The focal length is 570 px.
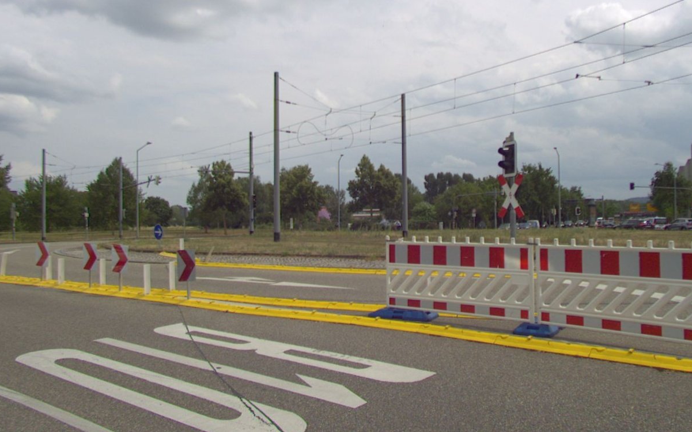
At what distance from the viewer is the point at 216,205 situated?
7285cm

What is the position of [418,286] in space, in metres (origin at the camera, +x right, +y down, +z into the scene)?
(1.28, 1.22, 10.24)

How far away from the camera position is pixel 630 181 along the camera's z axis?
7091 centimetres

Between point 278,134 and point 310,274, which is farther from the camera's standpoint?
point 278,134

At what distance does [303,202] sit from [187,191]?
16.0 metres

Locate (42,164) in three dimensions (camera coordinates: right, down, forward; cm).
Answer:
(-2892, -477, 5491)

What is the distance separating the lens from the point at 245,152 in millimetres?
48498

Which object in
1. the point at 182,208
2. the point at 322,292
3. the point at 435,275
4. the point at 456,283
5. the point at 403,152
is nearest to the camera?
the point at 322,292

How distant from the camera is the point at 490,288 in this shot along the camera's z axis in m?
9.62

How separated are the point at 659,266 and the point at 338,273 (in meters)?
7.53

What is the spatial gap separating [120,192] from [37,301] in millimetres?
56041

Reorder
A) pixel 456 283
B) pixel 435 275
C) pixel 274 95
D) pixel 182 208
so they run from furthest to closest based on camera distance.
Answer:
pixel 182 208
pixel 274 95
pixel 435 275
pixel 456 283

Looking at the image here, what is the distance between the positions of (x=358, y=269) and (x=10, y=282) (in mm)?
7455

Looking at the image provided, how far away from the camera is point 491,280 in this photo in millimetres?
10783

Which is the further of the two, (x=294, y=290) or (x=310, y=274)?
(x=310, y=274)

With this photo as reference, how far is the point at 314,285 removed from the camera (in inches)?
422

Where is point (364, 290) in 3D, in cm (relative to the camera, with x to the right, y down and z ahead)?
(32, 125, 994)

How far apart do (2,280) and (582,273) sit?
1226cm

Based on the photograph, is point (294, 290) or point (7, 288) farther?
point (7, 288)

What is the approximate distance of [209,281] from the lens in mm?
11672

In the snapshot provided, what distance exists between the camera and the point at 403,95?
35.0 meters

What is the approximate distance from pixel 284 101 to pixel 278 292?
22.1 metres

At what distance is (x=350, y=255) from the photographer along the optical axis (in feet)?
53.8
